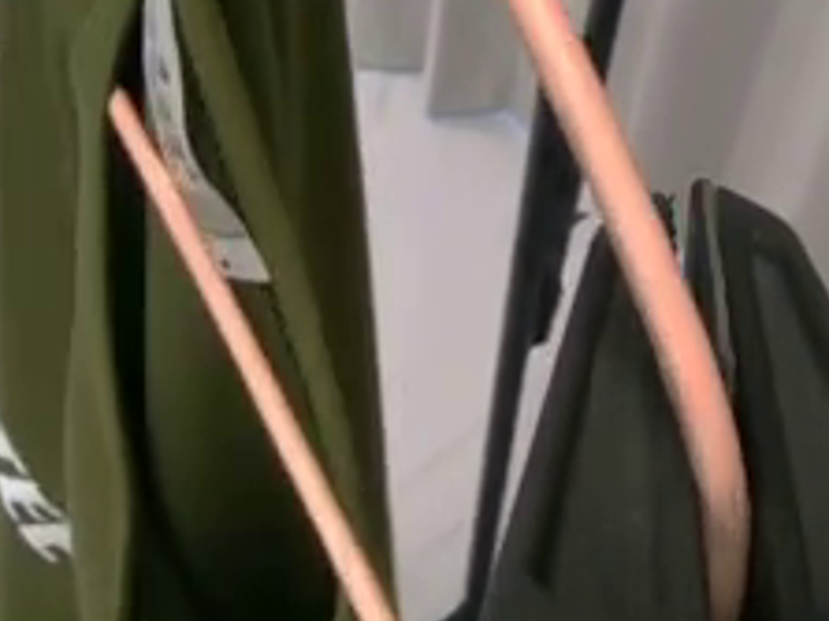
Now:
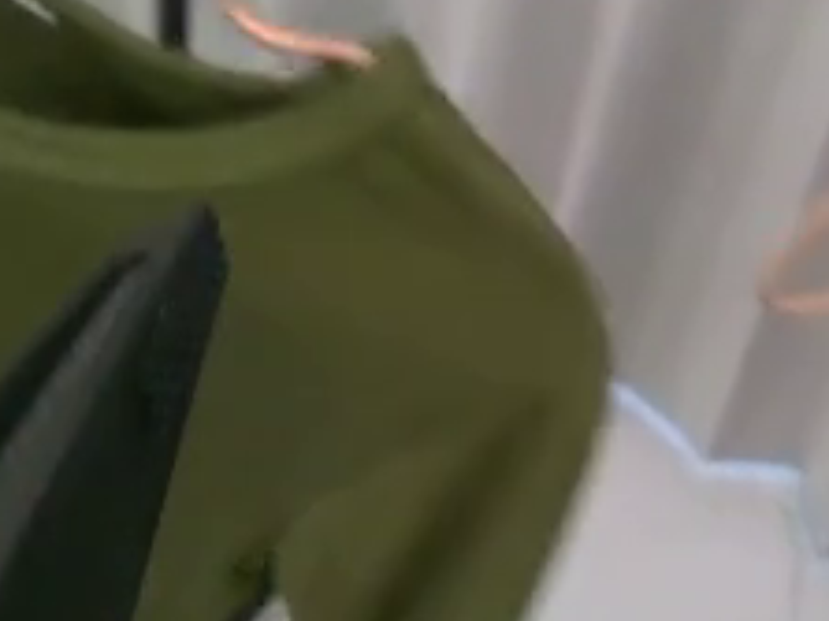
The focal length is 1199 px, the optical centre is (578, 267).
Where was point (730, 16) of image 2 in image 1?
out of view
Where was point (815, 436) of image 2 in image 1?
out of view
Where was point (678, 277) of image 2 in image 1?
out of view
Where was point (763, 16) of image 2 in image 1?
out of view
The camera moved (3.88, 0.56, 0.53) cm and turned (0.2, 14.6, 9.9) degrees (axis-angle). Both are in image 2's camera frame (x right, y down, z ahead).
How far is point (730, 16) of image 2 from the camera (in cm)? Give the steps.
Same point in image 1: out of view, so can't triangulate
Estimated depth: about 122.1 cm
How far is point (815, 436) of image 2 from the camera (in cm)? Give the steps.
Same point in image 1: out of view, so can't triangulate
Estimated depth: about 147.5 cm
